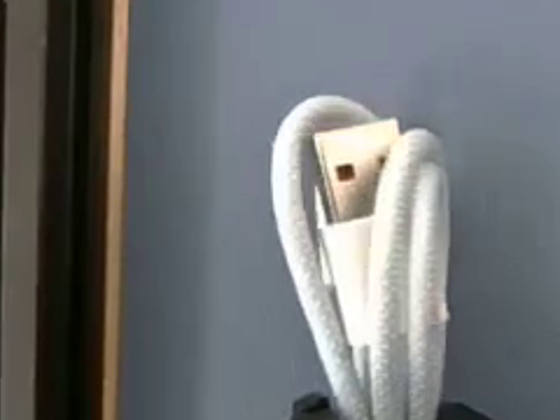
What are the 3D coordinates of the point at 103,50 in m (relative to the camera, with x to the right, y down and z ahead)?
(-0.027, -0.025, 0.124)

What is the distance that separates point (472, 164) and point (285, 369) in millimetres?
41

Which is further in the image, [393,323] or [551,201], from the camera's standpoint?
[551,201]

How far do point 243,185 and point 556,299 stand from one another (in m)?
0.049

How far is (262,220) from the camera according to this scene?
0.116 m

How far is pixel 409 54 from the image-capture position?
11.2cm

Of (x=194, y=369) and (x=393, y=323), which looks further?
(x=194, y=369)

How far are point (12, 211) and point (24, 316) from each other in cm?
1.6

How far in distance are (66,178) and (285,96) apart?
0.120ft

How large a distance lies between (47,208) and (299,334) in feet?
0.140

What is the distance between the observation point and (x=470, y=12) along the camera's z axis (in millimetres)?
111

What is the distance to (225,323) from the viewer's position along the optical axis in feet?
0.382

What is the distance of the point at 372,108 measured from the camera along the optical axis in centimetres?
11.3

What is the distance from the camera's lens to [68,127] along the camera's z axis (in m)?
0.122

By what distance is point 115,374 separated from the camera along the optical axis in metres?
0.120

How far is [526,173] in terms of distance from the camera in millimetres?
106

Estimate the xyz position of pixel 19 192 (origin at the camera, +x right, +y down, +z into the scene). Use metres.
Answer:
(-0.039, -0.002, 0.116)

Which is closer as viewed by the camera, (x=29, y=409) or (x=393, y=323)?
(x=393, y=323)

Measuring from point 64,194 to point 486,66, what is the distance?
0.066 metres

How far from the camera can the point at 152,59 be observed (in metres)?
0.123

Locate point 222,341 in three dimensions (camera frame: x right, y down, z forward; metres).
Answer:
(-0.009, 0.021, 0.116)
